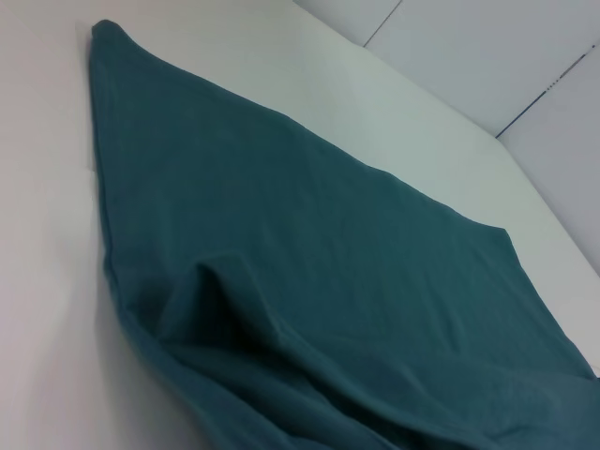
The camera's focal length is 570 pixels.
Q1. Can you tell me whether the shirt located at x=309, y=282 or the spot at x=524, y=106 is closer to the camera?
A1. the shirt located at x=309, y=282

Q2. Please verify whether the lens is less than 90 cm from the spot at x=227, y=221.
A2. yes

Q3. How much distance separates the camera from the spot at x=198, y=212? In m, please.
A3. 0.351 m

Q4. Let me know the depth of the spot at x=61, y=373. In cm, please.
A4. 22.6 cm

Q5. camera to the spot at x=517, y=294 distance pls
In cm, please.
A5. 60.7 cm

